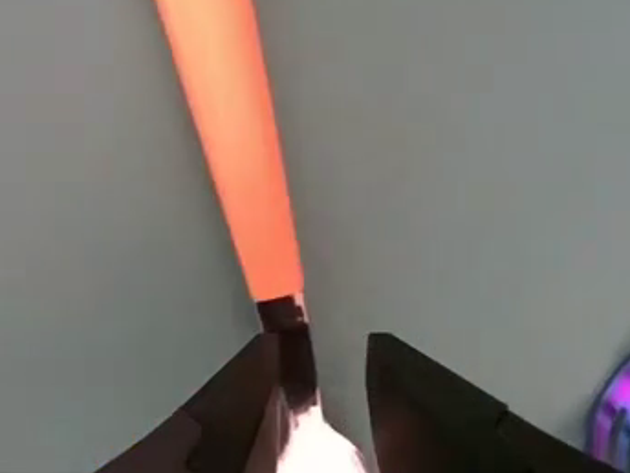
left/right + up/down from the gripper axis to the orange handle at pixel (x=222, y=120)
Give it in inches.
0.7 in to the left, 1.6 in up
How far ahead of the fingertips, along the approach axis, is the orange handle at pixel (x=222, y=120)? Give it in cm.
1.0 cm
